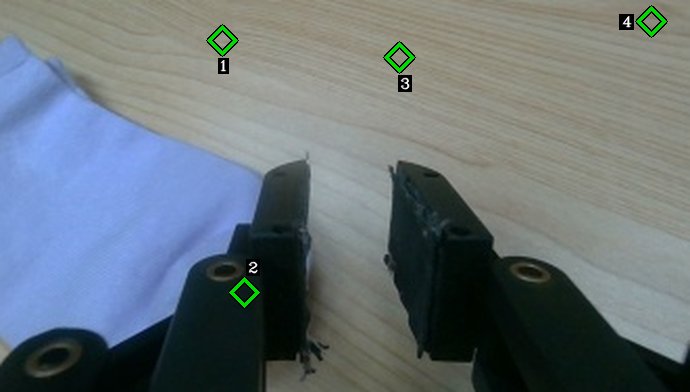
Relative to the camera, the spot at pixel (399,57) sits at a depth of 7.2 inches.
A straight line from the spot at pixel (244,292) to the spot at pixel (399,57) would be 5.5 inches long.
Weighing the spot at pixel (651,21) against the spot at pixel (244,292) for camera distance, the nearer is the spot at pixel (244,292).
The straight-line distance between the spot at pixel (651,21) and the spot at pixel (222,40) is 6.8 inches.
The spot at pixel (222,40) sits 7.6 inches from the camera.
